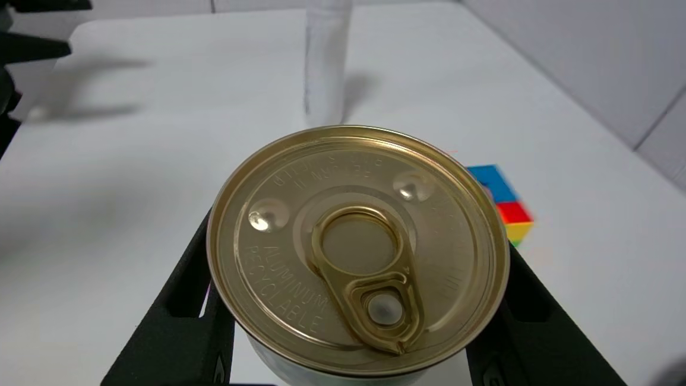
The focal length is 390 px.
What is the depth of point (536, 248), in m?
0.307
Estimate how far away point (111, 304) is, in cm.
26.6
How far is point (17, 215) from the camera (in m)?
0.313
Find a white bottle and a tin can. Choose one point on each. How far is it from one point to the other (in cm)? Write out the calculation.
White bottle: at (325, 111), depth: about 37.2 cm
Tin can: at (357, 245), depth: about 9.4 cm
Offset in the image plane: about 10.9 cm
Depth offset = 37.2 - 9.4 = 27.8 cm
Distance = sqrt(offset in the image plane^2 + depth offset^2) = sqrt(10.9^2 + 27.8^2) = 29.9 cm
